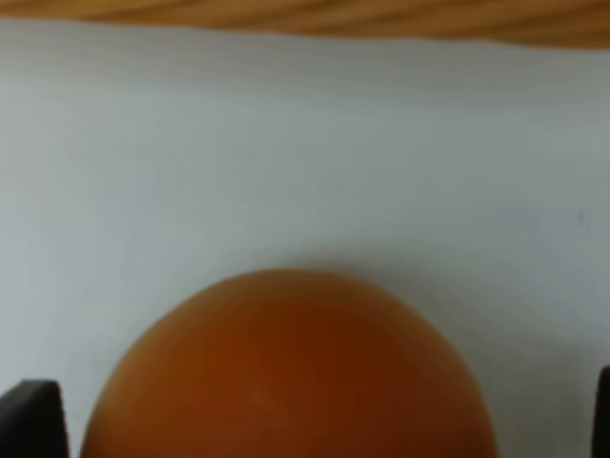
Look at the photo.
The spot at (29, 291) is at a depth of 15 centimeters.
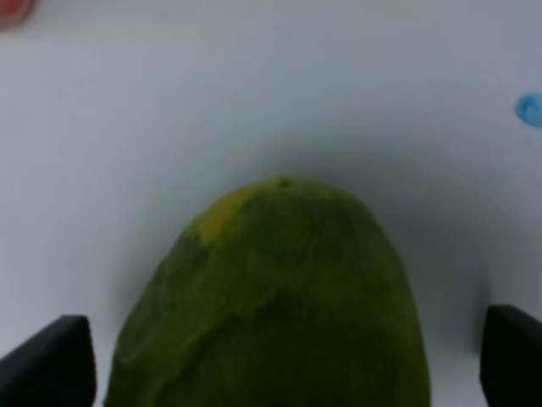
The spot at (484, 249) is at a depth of 12 centimeters.
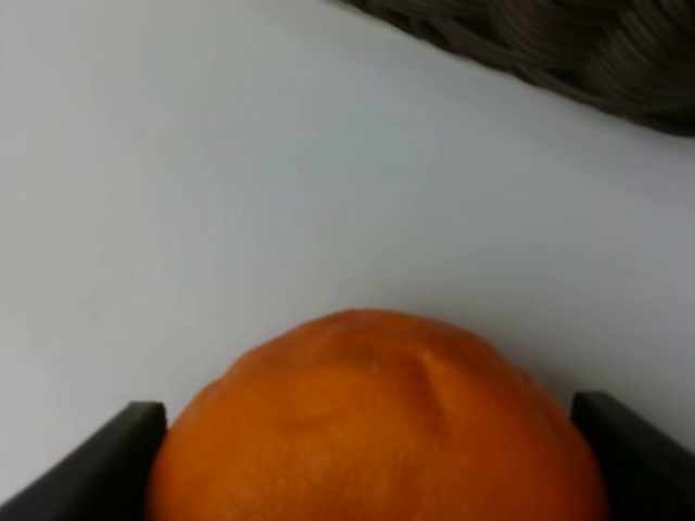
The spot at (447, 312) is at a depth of 15 centimeters.
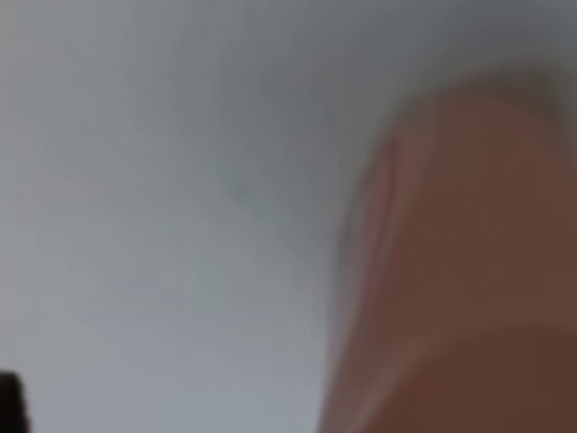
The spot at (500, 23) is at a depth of 16 centimeters.
